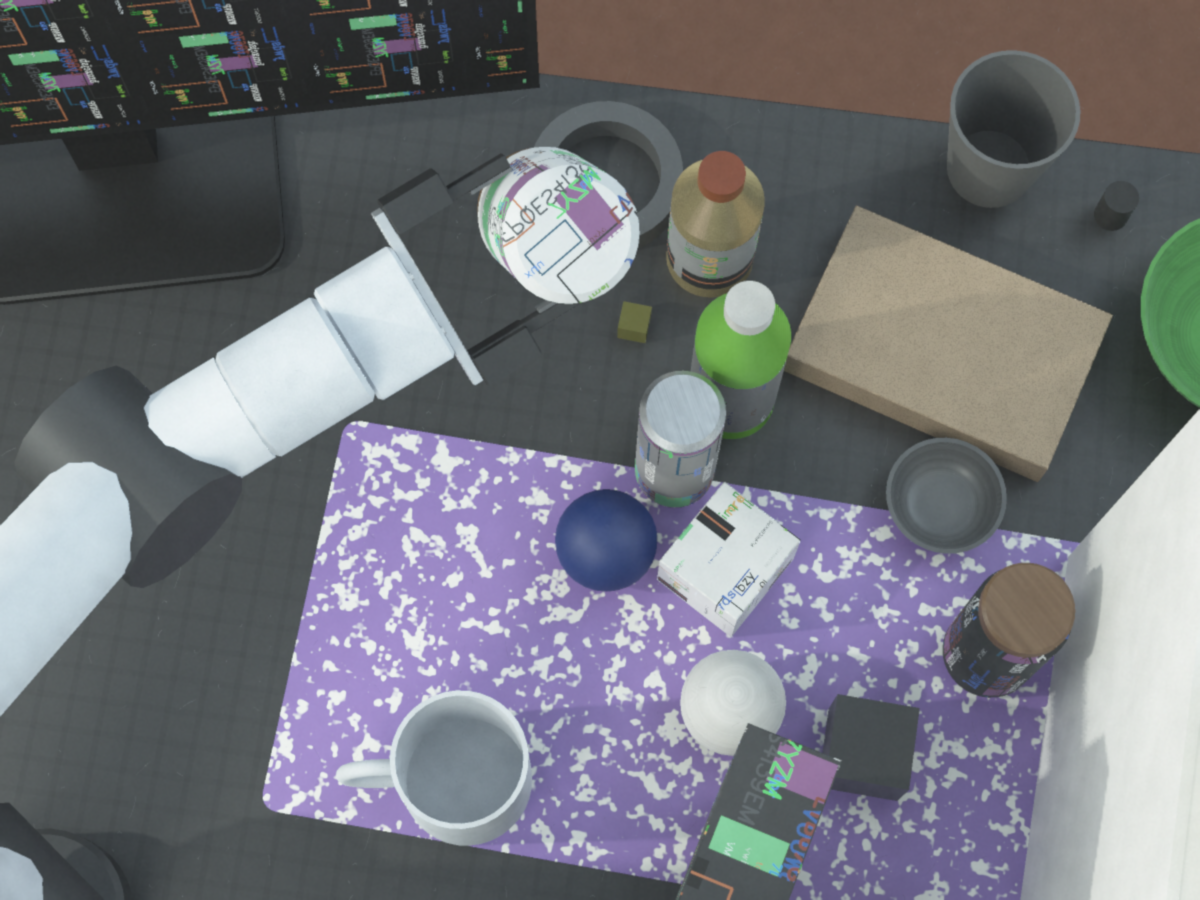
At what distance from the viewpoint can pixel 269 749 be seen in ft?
4.477

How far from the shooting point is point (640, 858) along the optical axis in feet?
4.411

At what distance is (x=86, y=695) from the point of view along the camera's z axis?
1374 mm

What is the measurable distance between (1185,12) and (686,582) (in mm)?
1483

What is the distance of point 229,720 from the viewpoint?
137.0cm

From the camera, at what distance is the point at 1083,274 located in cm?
146.4

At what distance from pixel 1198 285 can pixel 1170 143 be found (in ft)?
3.571

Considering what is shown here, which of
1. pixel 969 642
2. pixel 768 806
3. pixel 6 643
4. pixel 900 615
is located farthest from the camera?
pixel 900 615

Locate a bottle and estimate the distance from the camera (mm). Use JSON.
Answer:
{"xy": [743, 354], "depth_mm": 1293}

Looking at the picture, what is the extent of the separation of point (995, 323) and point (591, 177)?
1.444 feet

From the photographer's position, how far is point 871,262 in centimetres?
143.2

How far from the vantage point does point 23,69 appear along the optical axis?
1.306 metres

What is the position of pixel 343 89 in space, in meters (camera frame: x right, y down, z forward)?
(-0.168, -0.236, 1.382)

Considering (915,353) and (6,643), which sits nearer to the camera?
(6,643)

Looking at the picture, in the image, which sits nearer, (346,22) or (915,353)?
(346,22)

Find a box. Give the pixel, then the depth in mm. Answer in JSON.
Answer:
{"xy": [727, 559], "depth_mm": 1347}

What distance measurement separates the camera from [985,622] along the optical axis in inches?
49.26

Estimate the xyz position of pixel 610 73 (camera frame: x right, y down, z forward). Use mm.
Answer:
(12, -446, 2505)

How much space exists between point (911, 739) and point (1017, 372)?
0.264 metres
